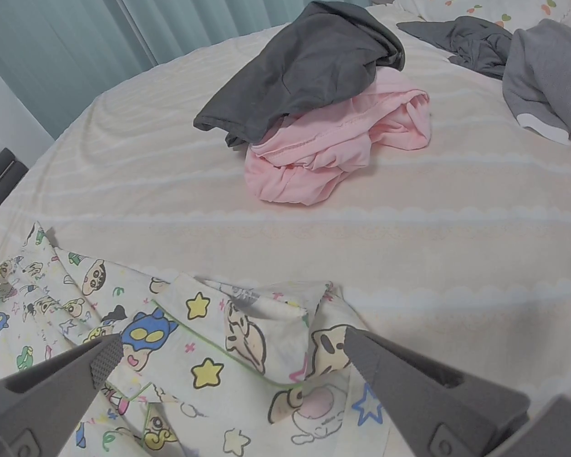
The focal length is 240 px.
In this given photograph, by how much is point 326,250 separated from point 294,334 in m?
0.101

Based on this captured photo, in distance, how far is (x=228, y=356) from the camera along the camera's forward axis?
14.0 cm

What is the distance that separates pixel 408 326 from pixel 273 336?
0.111 metres

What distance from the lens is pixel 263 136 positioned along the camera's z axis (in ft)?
0.739

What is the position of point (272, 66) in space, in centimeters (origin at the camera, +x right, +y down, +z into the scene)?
(-0.7, -18.4, 23.8)

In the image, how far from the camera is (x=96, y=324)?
0.621 ft

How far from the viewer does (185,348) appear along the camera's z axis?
5.82 inches

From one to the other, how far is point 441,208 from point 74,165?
0.792 m

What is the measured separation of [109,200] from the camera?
12.94 inches

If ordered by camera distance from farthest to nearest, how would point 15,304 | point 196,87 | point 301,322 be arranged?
1. point 196,87
2. point 15,304
3. point 301,322

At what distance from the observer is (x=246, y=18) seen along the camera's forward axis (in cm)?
99.2

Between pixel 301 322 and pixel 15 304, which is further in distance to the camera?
pixel 15 304

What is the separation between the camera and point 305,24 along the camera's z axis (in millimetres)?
245

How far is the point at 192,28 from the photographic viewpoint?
1.009 meters

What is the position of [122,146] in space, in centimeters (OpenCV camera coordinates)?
(-37.4, -19.6, 44.6)

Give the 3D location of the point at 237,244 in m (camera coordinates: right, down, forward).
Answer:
(-0.047, 0.016, 0.233)

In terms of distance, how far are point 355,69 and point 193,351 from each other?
0.885 feet

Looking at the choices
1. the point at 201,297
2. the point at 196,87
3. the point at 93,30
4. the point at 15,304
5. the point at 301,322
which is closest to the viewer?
the point at 301,322

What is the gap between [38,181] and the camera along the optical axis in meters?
0.499

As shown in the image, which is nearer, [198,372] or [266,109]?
[198,372]

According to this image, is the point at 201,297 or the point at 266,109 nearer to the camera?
the point at 201,297

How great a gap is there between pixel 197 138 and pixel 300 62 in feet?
0.725

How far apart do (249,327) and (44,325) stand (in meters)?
0.281
